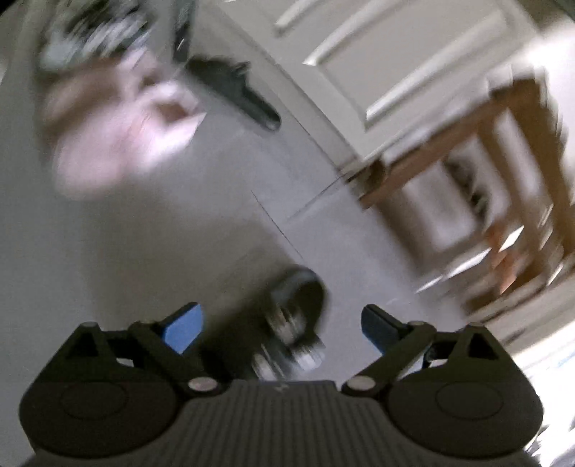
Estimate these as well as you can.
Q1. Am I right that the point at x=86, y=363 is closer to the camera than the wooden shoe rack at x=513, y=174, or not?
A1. yes

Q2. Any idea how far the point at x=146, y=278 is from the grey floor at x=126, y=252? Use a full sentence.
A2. The real-world distance between the point at x=146, y=278 and the grey floor at x=126, y=252 is approximately 3.7 centimeters.

